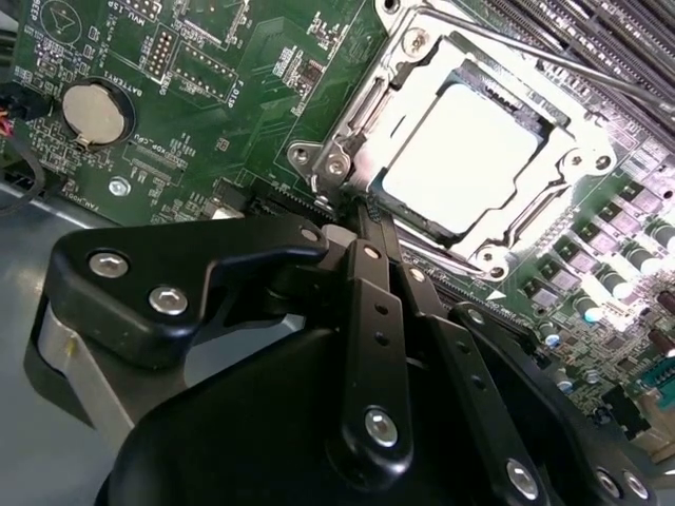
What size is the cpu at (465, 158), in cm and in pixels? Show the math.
Actual span ≈ 4.4 cm
Endpoints: (423, 216), (502, 109)
Span in the image = √((502 − 423)² + (216 − 109)²) = 133 px
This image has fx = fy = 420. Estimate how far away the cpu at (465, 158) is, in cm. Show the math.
Distance = focal length × actual span / span in the image = 420 × 4.4 / 133 = 13.9 cm
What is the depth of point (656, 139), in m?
0.147
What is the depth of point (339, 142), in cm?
14.5
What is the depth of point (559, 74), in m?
0.136
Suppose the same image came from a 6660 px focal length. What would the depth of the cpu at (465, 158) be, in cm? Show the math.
Distance = focal length × actual span / span in the image = 6660 × 4.4 / 133 = 220.3 cm
